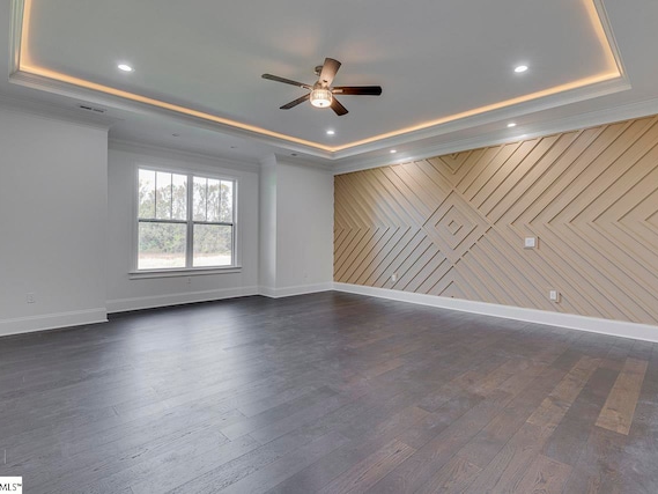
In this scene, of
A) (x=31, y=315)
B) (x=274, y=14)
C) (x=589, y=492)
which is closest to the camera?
(x=589, y=492)

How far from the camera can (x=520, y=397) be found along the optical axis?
2.46 m

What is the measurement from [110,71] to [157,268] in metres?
3.24

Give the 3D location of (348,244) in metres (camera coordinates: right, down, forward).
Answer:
(0.44, -0.05, 7.36)

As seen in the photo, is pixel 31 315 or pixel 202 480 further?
pixel 31 315

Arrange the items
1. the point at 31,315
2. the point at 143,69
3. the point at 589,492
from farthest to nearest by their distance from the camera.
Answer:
the point at 31,315 → the point at 143,69 → the point at 589,492

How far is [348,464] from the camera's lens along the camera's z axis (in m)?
1.73

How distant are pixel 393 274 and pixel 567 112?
3.68 metres

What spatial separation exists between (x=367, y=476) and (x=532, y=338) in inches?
127

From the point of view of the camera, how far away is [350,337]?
4025 mm

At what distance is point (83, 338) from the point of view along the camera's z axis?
3.95 m

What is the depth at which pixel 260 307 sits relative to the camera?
5765 mm

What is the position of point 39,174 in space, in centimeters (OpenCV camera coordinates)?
(-361, -91, 429)

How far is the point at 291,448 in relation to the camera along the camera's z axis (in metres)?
1.87

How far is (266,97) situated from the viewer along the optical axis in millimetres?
4194

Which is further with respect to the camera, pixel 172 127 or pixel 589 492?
pixel 172 127

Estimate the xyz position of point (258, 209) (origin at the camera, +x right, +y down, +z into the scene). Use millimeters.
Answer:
(-1485, -785, 7139)

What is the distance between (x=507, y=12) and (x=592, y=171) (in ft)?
9.01

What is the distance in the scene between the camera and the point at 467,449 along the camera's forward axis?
6.08 ft

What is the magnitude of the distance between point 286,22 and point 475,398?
330cm

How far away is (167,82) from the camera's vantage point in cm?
384

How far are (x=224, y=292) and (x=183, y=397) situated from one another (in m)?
4.27

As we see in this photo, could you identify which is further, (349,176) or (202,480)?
(349,176)
